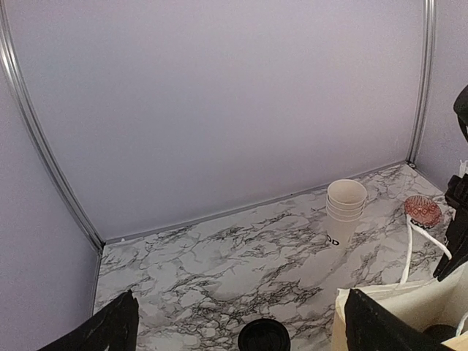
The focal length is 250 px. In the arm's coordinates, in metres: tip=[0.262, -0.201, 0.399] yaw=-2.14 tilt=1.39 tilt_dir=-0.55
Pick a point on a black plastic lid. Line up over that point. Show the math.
Black plastic lid: pixel (264, 334)
Where the gripper would land: below the image
Offset right in the image ≈ 0.002 m
Offset up in the image ≈ 0.113 m
Image right, in the arm's axes = (cos(yaw), sin(yaw)) = (cos(-2.14), sin(-2.14)) = (-0.539, -0.842)
Image up, in the arm's axes = (-sin(yaw), cos(yaw)) = (0.842, -0.539)
Move = offset right × image right + offset up × image up = 0.002 × (-0.539, -0.842) + 0.113 × (0.842, -0.539) = (0.094, -0.063) m
Target = tip + move = (0.262, -0.201) + (0.094, -0.063) = (0.356, -0.264) m
Length of the move = √(0.094² + (-0.063)²) = 0.113 m
Already lined up (within 0.02 m)? 0.113 ≥ 0.02, so no
